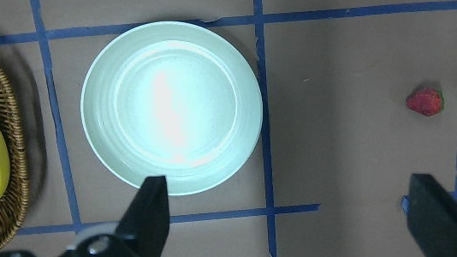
The left/right displacement of the red strawberry relative to the tool tip is 16.9 centimeters right.
Looking down the gripper's axis, the fingertips are behind the red strawberry by 29.1 centimeters.
From the hand's current position, the plate located at column 170, row 98 is to the left.
The fingertips would draw level with the plate located at column 170, row 98 after a forward move of 29.1 centimeters.
